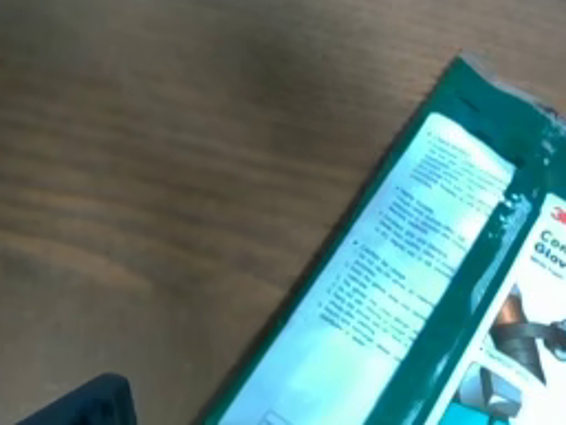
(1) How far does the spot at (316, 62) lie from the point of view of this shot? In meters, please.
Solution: 0.361 m
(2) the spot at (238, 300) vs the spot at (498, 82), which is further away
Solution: The spot at (498, 82)
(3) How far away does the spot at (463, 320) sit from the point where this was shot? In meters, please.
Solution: 0.310 m
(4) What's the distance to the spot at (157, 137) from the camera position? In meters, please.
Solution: 0.339 m
